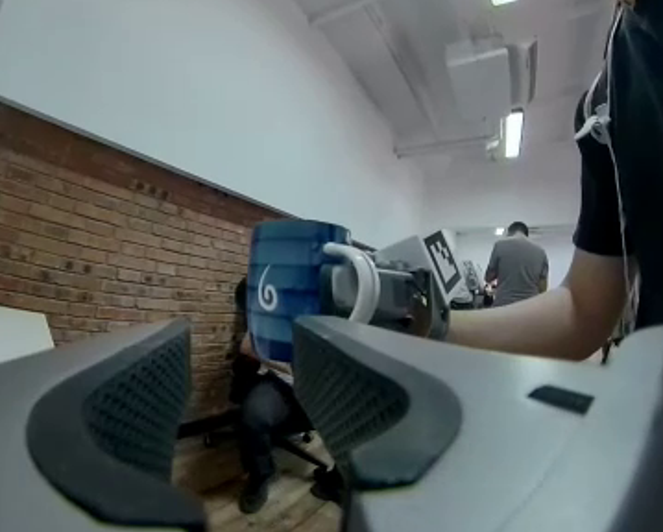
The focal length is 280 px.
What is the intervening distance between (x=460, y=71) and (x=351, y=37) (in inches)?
36.94

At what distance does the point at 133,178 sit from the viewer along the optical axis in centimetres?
90.1

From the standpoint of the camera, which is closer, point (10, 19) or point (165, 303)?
point (10, 19)

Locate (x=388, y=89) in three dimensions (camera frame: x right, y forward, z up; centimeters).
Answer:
(69.9, 261.6, 178.7)

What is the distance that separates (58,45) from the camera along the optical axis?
0.422 m

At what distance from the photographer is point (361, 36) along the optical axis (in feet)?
6.185

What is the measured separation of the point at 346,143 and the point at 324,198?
63.0 cm

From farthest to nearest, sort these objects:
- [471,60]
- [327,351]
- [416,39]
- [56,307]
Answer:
1. [416,39]
2. [471,60]
3. [56,307]
4. [327,351]

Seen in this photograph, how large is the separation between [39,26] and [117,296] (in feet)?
3.538

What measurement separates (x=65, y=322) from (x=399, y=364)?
1.210 meters

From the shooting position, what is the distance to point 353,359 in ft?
0.318

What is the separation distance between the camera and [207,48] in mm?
955

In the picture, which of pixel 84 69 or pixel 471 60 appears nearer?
pixel 84 69

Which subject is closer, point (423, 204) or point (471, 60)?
point (471, 60)

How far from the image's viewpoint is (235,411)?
5.274 ft

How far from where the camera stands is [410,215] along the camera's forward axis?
4320mm

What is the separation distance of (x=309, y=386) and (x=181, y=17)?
1463mm

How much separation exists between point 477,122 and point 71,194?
380.0cm

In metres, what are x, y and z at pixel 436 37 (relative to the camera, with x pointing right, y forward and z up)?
(1.070, 1.975, 1.888)

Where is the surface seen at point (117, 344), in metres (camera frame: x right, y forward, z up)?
(-0.069, 0.078, -0.031)

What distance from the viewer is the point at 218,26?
0.976 m

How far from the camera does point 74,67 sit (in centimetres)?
50.0

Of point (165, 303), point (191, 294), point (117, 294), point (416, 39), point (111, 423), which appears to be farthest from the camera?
point (416, 39)
